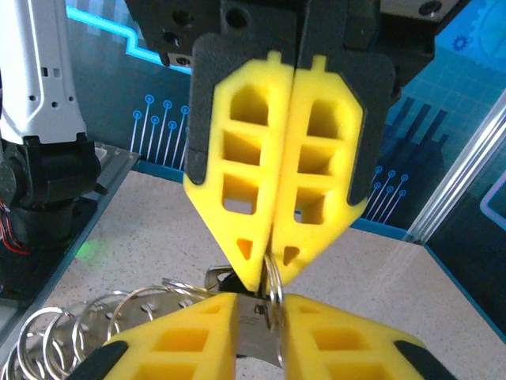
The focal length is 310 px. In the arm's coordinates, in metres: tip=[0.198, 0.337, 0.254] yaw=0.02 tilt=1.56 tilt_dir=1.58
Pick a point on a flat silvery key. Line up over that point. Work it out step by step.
Flat silvery key: pixel (251, 328)
Going straight down, the gripper lands at: (258, 308)
Error right in the picture ≈ 0.003 m
Error up in the picture ≈ 0.004 m
Picture right, in the arm's axes = (cos(yaw), sin(yaw)) = (cos(0.02), sin(0.02)) = (1.000, 0.020)
Picture up, in the arm's axes = (-sin(yaw), cos(yaw)) = (-0.020, 1.000)
Move = error right × picture right + error up × picture up = 0.003 × (1.000, 0.020) + 0.004 × (-0.020, 1.000) = (0.003, 0.004) m
Target = tip + move = (0.198, 0.337) + (0.003, 0.004) = (0.201, 0.341) m
Distance to move = √(0.003² + 0.004²) = 0.005 m
Lined up to begin with (within 0.02 m)? 0.005 < 0.02, so yes
